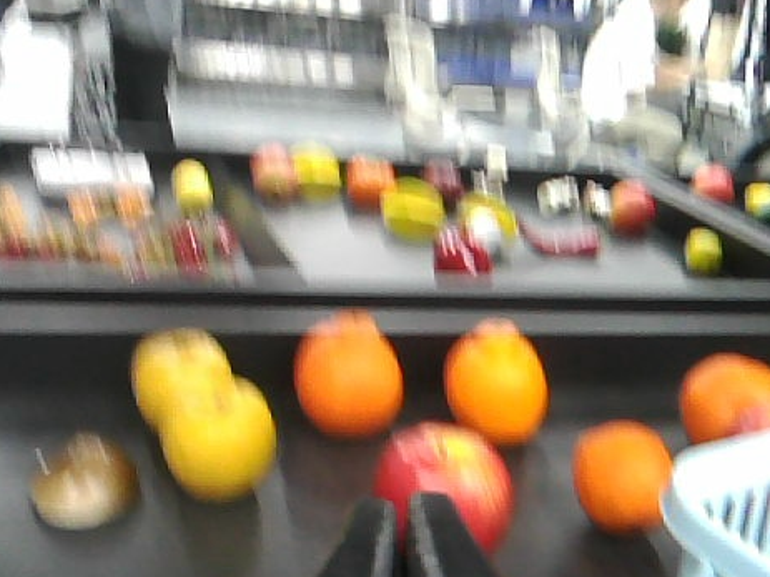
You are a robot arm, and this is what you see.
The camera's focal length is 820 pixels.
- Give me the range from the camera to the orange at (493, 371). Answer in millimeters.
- 708 mm.
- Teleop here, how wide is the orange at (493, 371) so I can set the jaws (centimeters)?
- 9 cm.
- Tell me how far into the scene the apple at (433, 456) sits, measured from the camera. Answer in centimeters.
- 55 cm.
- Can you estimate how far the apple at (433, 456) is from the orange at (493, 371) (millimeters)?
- 179 mm.
